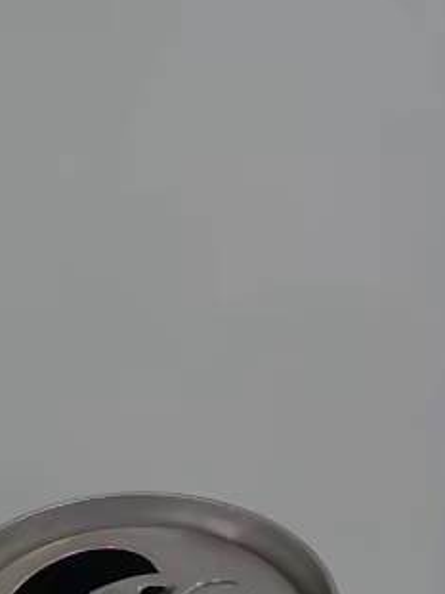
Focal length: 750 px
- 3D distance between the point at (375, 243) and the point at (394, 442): 12 cm
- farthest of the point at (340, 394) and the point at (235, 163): the point at (340, 394)
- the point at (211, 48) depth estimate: 29 cm
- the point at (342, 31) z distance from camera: 35 cm
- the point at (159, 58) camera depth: 27 cm
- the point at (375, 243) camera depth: 39 cm
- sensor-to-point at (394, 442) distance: 44 cm
